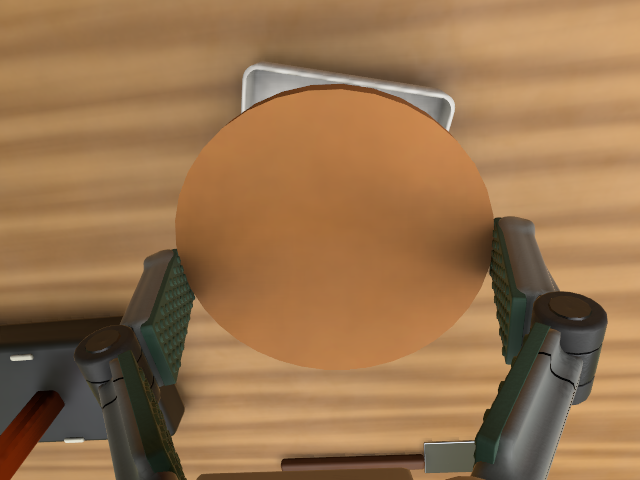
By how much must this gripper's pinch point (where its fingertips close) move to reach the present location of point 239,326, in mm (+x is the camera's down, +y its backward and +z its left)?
(27, -17, 39)

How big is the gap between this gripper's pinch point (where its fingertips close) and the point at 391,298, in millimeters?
28

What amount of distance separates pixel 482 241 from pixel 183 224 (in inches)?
4.37

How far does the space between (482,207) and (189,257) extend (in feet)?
0.364

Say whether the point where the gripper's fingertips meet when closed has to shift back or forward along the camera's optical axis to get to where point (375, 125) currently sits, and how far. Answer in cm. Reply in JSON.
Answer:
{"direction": "back", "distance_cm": 2.6}

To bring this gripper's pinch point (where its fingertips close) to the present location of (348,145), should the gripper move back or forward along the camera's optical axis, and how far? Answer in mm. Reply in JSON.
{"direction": "back", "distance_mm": 22}

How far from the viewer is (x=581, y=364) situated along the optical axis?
0.096 metres

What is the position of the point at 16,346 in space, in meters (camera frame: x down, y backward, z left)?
(0.099, -0.379, 0.282)

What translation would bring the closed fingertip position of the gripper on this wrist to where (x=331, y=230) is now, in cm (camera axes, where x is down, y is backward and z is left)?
(-1.3, 0.7, 0.1)

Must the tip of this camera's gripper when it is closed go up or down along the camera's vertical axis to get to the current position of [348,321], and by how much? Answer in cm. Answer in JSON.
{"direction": "down", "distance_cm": 2.4}

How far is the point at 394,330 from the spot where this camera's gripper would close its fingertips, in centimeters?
4.1

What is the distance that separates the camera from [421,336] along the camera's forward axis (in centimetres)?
17.2

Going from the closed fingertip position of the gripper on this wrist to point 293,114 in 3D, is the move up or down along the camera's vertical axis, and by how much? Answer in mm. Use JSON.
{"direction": "up", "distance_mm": 50}

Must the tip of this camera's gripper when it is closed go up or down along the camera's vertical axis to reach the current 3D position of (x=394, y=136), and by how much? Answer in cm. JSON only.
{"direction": "up", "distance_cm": 4.4}

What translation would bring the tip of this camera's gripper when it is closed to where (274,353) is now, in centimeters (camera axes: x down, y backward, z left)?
(4.1, -2.3, 2.5)

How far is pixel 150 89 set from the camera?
299 millimetres

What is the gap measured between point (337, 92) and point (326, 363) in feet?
0.378

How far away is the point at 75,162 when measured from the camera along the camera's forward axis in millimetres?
330

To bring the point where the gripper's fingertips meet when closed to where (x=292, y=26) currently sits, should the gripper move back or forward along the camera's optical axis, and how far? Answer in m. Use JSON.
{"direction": "forward", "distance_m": 0.117}

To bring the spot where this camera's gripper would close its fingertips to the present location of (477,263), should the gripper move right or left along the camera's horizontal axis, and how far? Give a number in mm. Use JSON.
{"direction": "right", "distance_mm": 55}
